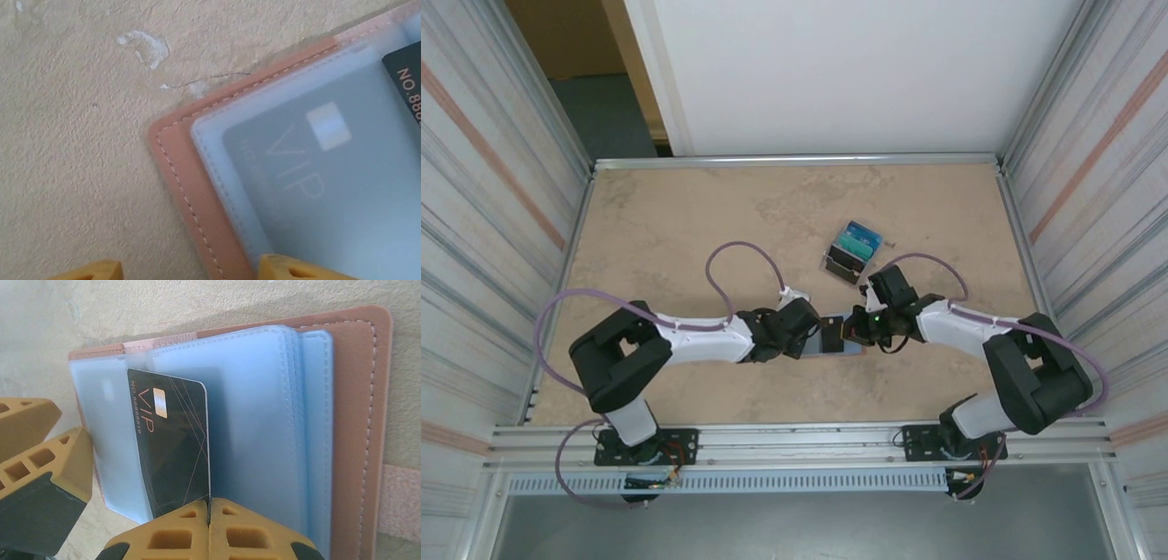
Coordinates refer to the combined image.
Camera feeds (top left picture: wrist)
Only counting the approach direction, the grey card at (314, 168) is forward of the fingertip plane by 13 mm.
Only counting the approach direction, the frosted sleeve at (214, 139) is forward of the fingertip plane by 21 mm.
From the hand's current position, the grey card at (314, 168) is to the right.
